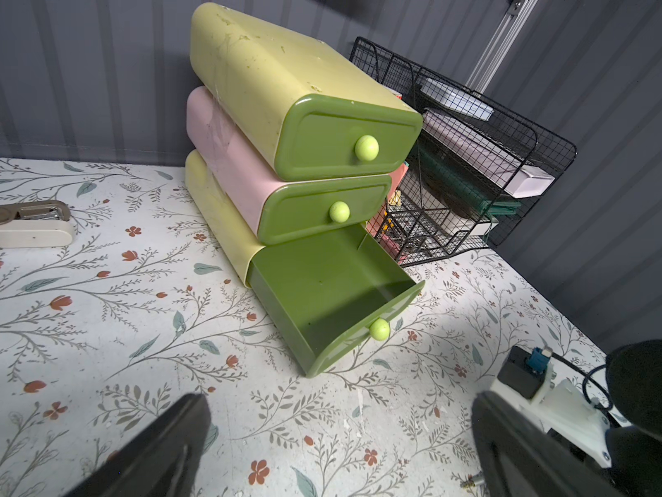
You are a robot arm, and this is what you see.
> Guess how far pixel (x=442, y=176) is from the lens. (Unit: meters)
Pixel (x=442, y=176) has a depth from the camera of 0.605 meters.
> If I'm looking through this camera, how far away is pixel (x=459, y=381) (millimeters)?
From the viewpoint of this photo, pixel (x=459, y=381) is 362 millimeters away.
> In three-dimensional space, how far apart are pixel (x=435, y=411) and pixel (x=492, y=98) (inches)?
distance from pixel (x=435, y=411) to pixel (x=492, y=98) is roughly 28.7 inches
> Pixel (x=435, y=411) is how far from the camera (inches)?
The z-distance from the camera to pixel (x=435, y=411) is 12.6 inches.
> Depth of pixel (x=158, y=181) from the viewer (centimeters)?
The distance between the lens and pixel (x=158, y=181) is 42.9 centimeters.
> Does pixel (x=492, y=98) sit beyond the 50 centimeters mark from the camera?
Yes.
